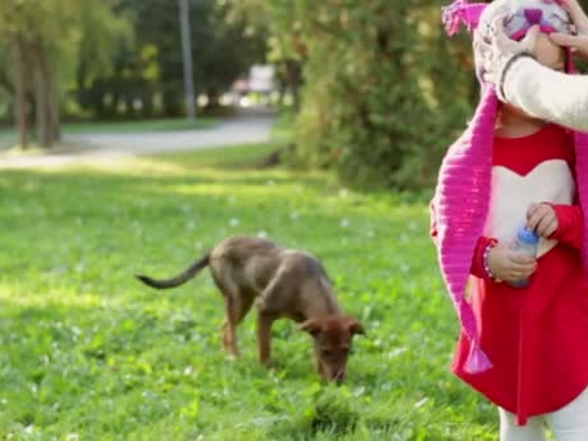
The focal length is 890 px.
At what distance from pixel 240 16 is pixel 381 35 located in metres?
13.7

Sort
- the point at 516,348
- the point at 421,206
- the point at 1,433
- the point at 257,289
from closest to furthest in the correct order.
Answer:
the point at 516,348
the point at 1,433
the point at 257,289
the point at 421,206

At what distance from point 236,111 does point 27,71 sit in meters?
35.6

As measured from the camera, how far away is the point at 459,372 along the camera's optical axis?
312 centimetres

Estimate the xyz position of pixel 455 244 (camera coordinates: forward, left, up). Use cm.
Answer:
(291, -53, -8)

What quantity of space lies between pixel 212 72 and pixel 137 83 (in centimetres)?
555

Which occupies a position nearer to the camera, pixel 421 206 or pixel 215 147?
pixel 421 206

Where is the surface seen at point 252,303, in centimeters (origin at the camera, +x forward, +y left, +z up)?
(604, 28, -56)

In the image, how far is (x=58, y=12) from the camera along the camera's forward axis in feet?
95.7

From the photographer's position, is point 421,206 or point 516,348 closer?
point 516,348

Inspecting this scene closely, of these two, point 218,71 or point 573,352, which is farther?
point 218,71

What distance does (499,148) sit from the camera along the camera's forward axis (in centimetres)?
295

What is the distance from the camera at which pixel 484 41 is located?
286 cm

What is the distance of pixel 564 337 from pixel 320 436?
1.68 meters

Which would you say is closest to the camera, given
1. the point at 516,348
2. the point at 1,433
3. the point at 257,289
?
the point at 516,348

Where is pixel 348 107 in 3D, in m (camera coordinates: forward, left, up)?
(14.39, -0.88, 1.82)

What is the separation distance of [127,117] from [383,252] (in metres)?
60.1

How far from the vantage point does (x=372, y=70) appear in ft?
46.0

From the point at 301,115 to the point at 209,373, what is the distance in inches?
405

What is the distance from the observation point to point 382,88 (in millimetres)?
14052

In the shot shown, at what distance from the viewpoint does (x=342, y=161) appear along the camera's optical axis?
47.9 feet

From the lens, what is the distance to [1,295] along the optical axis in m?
8.17

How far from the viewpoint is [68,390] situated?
535 centimetres
